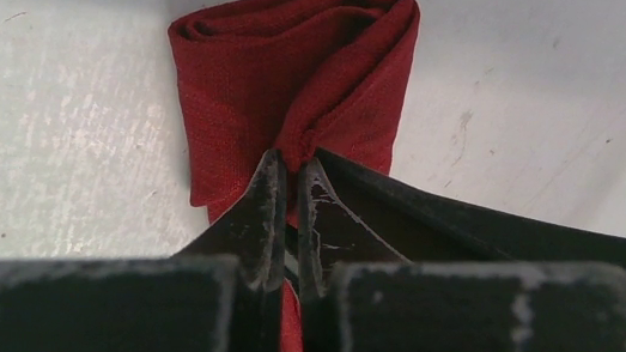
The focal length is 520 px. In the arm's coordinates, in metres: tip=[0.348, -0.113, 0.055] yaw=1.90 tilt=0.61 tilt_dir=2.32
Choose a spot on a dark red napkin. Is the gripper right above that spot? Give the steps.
Dark red napkin: pixel (293, 56)
Spot straight below the gripper: (263, 129)
Gap right in the image: about 0.013 m
Gap up in the image: about 0.021 m
Image right, in the arm's axes = (cos(yaw), sin(yaw)) = (cos(1.90), sin(1.90)) = (-0.323, 0.946)
Image up, in the arm's axes = (-sin(yaw), cos(yaw)) = (-0.946, -0.323)
Move = gap right * image right + gap up * image up = 0.013 * (-0.323, 0.946) + 0.021 * (-0.946, -0.323) = (-0.024, 0.006) m
Target = tip + move = (0.348, -0.113) + (-0.024, 0.006) = (0.324, -0.107) m
Distance to move = sqrt((-0.024)^2 + 0.006^2) = 0.025 m
Lined up (within 0.02 m)? 0.025 >= 0.02, so no
